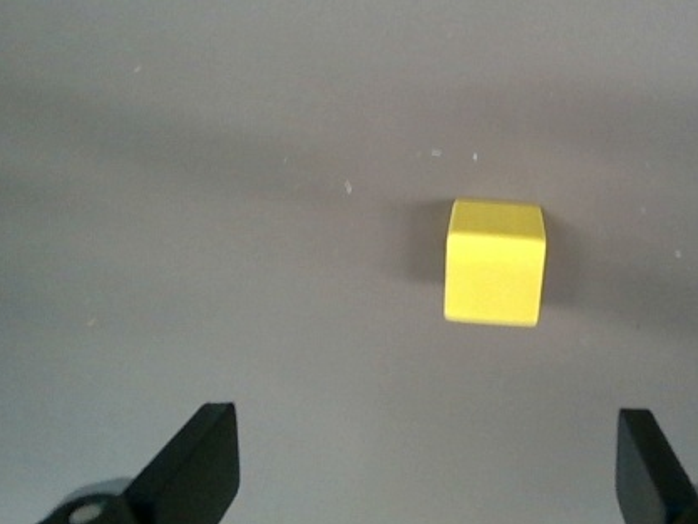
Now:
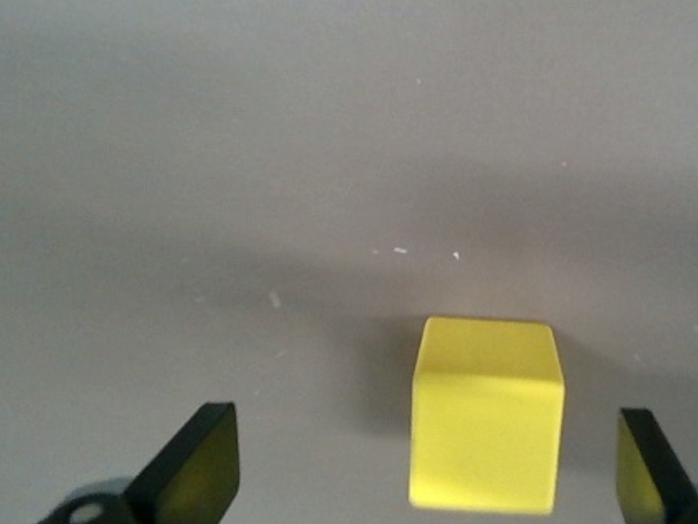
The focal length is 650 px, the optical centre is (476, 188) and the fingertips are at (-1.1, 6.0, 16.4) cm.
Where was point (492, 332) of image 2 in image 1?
[500, 210]
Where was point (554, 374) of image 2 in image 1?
[540, 234]
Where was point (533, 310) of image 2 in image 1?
[530, 195]
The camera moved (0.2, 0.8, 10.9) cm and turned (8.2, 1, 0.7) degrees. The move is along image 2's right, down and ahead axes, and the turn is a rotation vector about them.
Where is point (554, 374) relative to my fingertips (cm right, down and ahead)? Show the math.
Same point in image 1: (540, 234)
Lens distortion: small
With the camera's turn undone = (540, 234) rotated by (-8.2, -1, -0.7) degrees = (531, 328)
Parallax in y = 328 - 374 = -46 px
Pixels from centre = 328 - 188 = 140 px
Depth = (focal length * move down - pixels from centre * move ahead) / parallax = (650 * 0.8 - 140 * 10.9) / (-46) = (520 - 1526) / (-46) = -1006 / (-46) = 21.9 cm
Right of the camera = (x - centre x) * depth / focal length = (554 - 476) * 21.9 / 650 = 2.6 cm
Down from the camera = (y - centre y) * depth / focal length = (374 - 188) * 21.9 / 650 = 6.3 cm
Offset = (right, down, depth) - fingertips = (2.6, 6.3, 21.9) - (-1.1, 6.0, 16.4) = (3.7, 0.3, 5.5) cm
If I closed now, would that point be between the fingertips? no
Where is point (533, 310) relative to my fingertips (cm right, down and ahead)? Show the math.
Same point in image 1: (530, 195)
Lens distortion: small
With the camera's turn undone = (530, 195) rotated by (-8.2, -1, -0.7) degrees = (520, 288)
Parallax in y = 288 - 310 = -22 px
Pixels from centre = 288 - 188 = 100 px
Depth = (focal length * move down - pixels from centre * move ahead) / parallax = (650 * 0.8 - 100 * 10.9) / (-22) = (520 - 1090) / (-22) = -570 / (-22) = 25.9 cm
Right of the camera = (x - centre x) * depth / focal length = (533 - 476) * 25.9 / 650 = 2.3 cm
Down from the camera = (y - centre y) * depth / focal length = (310 - 188) * 25.9 / 650 = 4.9 cm
Offset = (right, down, depth) - fingertips = (2.3, 4.9, 25.9) - (-1.1, 6.0, 16.4) = (3.4, -1.1, 9.5) cm
If I closed now, would that point be between the fingertips? no
